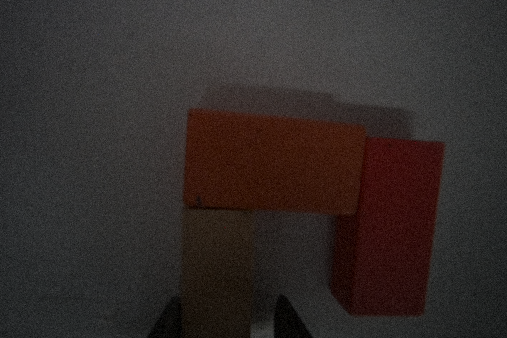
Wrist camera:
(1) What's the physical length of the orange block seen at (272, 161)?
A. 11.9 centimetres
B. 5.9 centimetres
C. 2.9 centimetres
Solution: B. 5.9 centimetres
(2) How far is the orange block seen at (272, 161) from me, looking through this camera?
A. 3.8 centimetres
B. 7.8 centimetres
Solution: B. 7.8 centimetres
